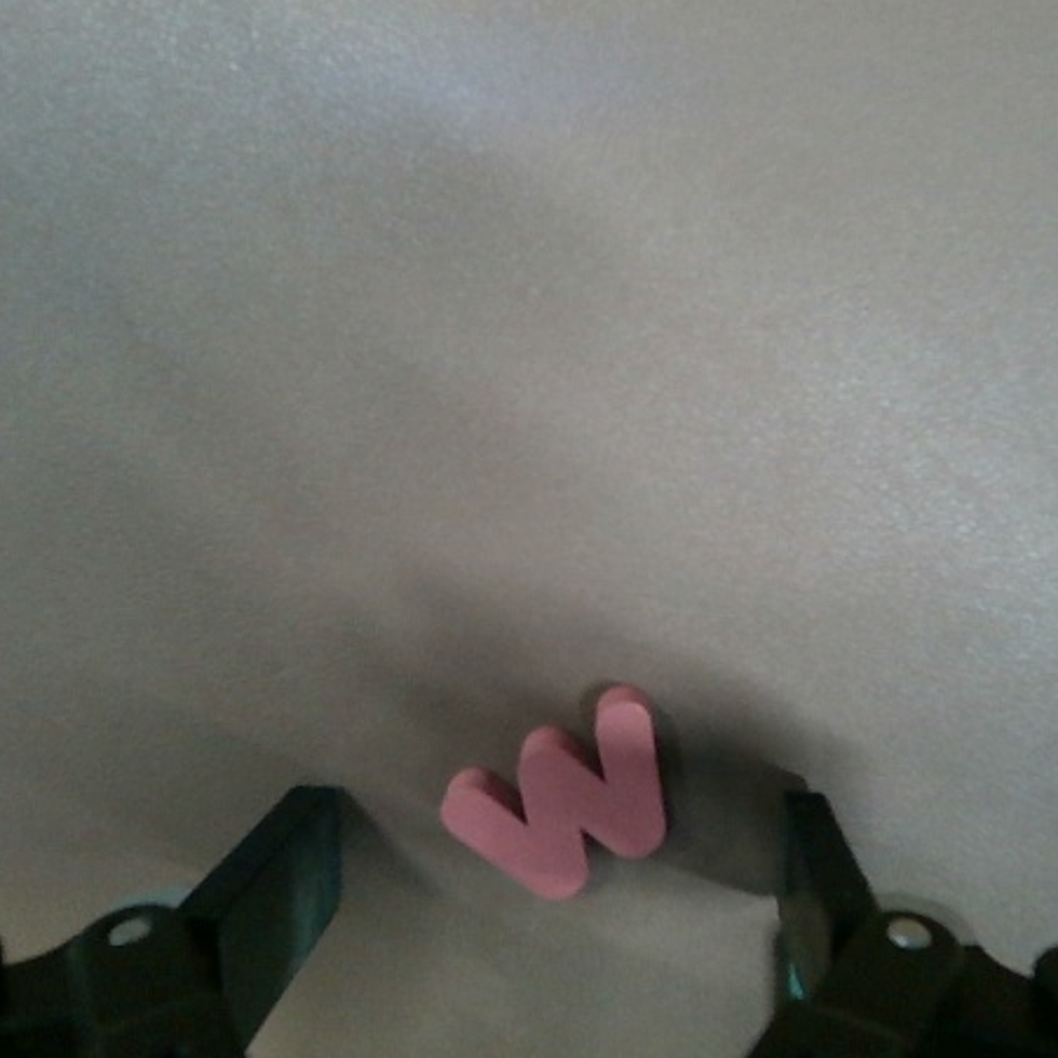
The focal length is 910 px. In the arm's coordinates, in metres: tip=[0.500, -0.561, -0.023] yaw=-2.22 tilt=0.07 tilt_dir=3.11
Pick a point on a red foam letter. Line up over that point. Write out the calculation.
Red foam letter: at (564, 803)
Where the gripper would land: (557, 848)
Offset right in the image: about 0.002 m
Offset up in the image: about 0.019 m
Image right, in the arm's axes = (cos(yaw), sin(yaw)) = (cos(-2.22), sin(-2.22)) = (-0.605, -0.797)
Image up, in the arm's axes = (-sin(yaw), cos(yaw)) = (0.797, -0.605)
Move = offset right * image right + offset up * image up = 0.002 * (-0.605, -0.797) + 0.019 * (0.797, -0.605) = (0.014, -0.013) m
Target = tip + move = (0.500, -0.561) + (0.014, -0.013) = (0.514, -0.574) m
Length of the move = sqrt(0.014^2 + (-0.013)^2) = 0.019 m
Already lined up (within 0.02 m)? 0.019 < 0.02, so yes
